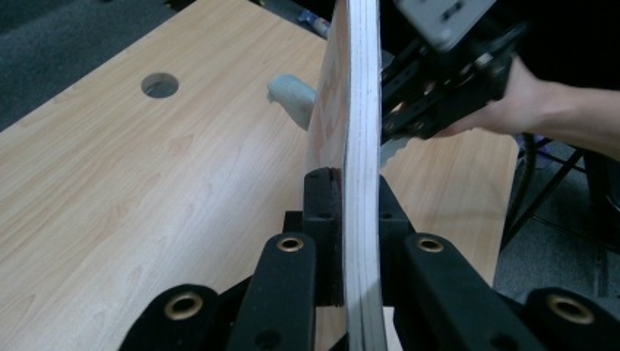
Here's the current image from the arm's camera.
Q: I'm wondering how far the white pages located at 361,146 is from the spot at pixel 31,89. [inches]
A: approx 58.8 inches
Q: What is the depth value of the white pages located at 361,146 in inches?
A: Roughly 2.8 inches.
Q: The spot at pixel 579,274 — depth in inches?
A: It's 43.8 inches away.
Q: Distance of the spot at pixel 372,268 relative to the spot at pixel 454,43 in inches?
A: Roughly 6.0 inches in a straight line.
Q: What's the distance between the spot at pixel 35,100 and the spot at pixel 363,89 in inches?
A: My estimate is 57.1 inches.
